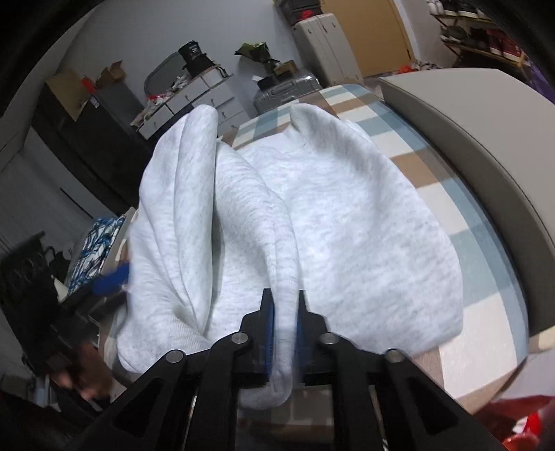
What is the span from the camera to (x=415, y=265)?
11.8 centimetres

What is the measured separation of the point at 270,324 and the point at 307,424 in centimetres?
9.8

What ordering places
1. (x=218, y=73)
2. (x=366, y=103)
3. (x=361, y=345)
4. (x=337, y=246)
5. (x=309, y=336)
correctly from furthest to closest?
(x=218, y=73), (x=366, y=103), (x=337, y=246), (x=361, y=345), (x=309, y=336)

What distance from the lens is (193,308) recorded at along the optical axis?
0.14 m

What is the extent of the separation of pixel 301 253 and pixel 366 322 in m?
0.07

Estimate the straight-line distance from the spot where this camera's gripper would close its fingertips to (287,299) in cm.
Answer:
1.0

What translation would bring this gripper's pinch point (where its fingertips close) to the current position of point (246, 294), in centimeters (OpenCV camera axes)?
(-2.8, 0.3, 2.7)

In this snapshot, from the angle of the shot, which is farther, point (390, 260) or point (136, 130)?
point (136, 130)

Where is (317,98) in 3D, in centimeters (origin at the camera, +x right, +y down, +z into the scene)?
(8.7, -35.0, 43.9)

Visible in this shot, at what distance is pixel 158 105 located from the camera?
1274mm

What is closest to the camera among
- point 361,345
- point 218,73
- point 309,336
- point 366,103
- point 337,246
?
point 309,336

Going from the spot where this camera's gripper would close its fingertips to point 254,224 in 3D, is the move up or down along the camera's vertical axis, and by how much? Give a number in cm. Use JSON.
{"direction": "up", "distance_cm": 4.9}

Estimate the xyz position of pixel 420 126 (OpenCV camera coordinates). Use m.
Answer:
(0.196, -0.162, 0.225)

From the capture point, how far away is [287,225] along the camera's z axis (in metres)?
0.15

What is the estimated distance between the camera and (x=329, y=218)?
0.18 metres

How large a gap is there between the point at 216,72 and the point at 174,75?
1.696ft

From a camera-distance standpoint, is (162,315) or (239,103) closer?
(162,315)

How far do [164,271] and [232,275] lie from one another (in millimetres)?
58

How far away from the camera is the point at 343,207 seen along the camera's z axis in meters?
0.18

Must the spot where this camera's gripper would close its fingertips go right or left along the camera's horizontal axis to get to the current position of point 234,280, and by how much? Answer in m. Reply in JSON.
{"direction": "left", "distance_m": 0.039}

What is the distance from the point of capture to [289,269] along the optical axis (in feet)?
0.44

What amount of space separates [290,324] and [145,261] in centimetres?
13.5

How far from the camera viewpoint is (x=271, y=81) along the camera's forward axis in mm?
1262

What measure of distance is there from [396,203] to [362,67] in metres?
2.15

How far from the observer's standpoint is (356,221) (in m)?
0.16

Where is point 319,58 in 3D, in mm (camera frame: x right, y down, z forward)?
(263, -1278, 1084)
